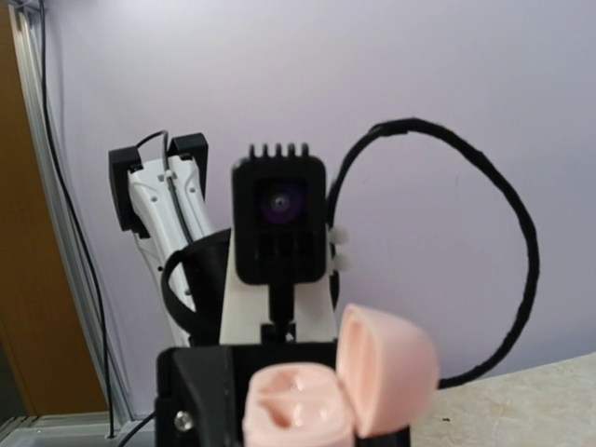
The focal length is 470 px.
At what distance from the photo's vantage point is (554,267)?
697mm

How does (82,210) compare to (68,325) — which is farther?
(68,325)

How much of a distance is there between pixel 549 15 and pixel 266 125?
46.4 cm

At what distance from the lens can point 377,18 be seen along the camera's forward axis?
0.652 metres

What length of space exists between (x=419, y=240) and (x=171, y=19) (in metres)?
0.502

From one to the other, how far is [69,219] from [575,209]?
2.637 ft

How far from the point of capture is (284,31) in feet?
2.179

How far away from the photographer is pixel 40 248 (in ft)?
4.432

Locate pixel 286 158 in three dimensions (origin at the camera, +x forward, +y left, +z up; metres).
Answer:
(0.172, 0.003, 0.024)

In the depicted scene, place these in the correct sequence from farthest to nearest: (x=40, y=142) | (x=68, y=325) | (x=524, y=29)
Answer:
(x=68, y=325) > (x=40, y=142) > (x=524, y=29)

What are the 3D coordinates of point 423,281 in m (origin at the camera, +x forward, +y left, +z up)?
(0.715, -0.200, -0.089)

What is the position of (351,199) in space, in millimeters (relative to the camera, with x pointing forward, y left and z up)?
(701, -86, 36)

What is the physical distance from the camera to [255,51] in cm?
67.2

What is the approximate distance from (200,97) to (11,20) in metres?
0.337

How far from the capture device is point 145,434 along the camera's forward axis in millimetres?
725

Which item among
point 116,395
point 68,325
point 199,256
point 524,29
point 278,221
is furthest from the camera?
point 68,325

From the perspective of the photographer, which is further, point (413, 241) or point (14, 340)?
point (14, 340)

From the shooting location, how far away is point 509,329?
71.9cm

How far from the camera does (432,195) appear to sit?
69.2 centimetres

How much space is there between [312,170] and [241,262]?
44 mm

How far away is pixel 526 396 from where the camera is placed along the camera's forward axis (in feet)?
1.972

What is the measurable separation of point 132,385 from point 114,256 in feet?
0.756

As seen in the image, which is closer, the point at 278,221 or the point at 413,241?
the point at 278,221
